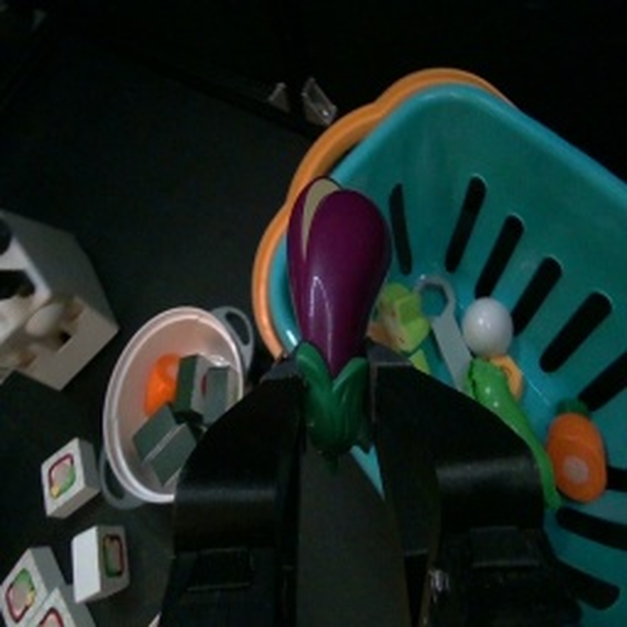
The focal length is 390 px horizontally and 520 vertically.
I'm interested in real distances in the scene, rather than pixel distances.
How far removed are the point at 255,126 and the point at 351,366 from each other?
37.2 cm

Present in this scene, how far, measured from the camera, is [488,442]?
77 mm

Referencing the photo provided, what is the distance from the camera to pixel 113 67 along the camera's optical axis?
523 mm

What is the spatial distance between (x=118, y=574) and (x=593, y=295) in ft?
1.20

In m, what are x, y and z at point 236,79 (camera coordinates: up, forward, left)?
(0.200, 0.439, 0.091)

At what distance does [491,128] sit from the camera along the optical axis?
22.8 centimetres

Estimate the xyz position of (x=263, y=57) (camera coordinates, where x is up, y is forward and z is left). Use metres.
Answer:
(0.198, 0.398, 0.054)

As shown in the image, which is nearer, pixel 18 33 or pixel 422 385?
pixel 422 385

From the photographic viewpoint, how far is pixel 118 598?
0.31 meters

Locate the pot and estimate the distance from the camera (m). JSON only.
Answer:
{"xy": [177, 385], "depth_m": 0.308}

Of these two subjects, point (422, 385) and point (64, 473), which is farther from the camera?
point (64, 473)

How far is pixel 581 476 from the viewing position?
234 millimetres

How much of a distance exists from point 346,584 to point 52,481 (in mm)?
254

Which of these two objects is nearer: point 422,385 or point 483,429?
point 483,429

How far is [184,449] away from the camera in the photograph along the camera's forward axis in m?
0.29

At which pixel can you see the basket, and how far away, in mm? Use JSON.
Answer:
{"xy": [503, 246], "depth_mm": 273}

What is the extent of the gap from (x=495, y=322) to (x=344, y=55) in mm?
222

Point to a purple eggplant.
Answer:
(336, 265)

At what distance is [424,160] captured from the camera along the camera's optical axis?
0.854 ft

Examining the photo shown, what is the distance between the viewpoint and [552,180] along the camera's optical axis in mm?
215
